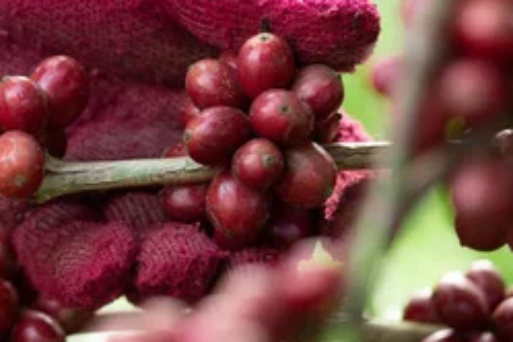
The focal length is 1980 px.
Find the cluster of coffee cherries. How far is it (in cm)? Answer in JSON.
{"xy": [258, 145], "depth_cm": 45.0}
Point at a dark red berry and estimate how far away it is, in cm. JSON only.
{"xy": [235, 209], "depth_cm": 45.7}
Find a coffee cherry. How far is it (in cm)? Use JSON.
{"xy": [491, 27], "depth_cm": 34.4}
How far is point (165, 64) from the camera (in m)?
0.536
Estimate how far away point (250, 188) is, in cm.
45.6
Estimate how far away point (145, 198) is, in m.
0.512
